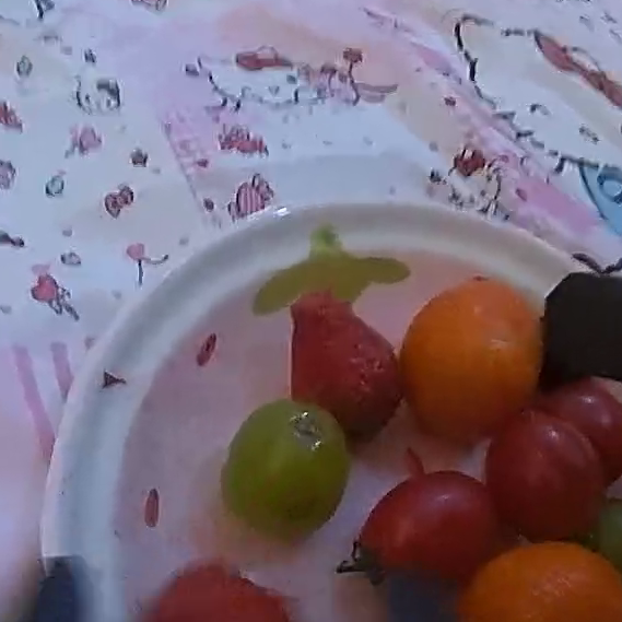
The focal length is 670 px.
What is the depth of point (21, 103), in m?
0.21
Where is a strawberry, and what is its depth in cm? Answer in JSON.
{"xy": [341, 362], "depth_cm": 16.5}
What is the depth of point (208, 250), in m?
0.17
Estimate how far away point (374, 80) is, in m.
0.24
